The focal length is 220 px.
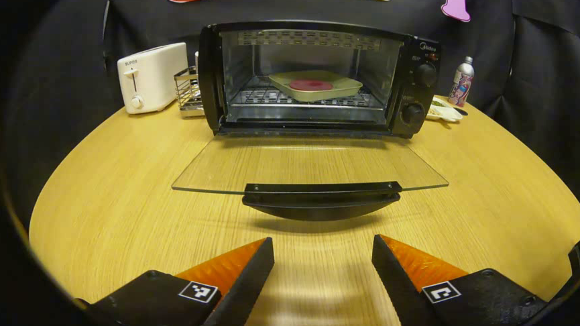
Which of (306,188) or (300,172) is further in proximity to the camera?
(300,172)

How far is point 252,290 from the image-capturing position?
0.103m

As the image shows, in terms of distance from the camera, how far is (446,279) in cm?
7.0

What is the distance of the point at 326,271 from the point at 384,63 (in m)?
0.297

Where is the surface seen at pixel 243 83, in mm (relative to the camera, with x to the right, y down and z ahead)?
(-85, -152, 340)

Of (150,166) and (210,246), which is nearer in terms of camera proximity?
(210,246)

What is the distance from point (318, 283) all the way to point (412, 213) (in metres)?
0.128

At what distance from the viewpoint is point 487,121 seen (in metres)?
0.383

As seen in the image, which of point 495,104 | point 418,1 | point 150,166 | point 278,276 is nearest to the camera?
point 278,276

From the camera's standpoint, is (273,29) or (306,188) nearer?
(306,188)

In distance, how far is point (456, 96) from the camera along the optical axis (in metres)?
0.434

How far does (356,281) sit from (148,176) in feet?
0.928

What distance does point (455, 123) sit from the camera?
365mm

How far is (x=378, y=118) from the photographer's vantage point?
288mm

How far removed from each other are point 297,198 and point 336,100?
0.215m

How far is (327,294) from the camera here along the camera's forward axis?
138mm

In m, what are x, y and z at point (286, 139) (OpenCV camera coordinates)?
(-0.005, -0.038, 0.310)

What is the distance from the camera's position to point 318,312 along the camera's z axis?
12.5 centimetres

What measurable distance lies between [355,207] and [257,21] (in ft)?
0.803

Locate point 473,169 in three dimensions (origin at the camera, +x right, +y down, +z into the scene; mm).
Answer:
(281, 17, 242)

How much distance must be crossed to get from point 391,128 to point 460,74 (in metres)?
0.391

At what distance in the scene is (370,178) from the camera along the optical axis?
0.788 ft

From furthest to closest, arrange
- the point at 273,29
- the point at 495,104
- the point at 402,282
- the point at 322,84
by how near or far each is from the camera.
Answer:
the point at 495,104
the point at 322,84
the point at 273,29
the point at 402,282
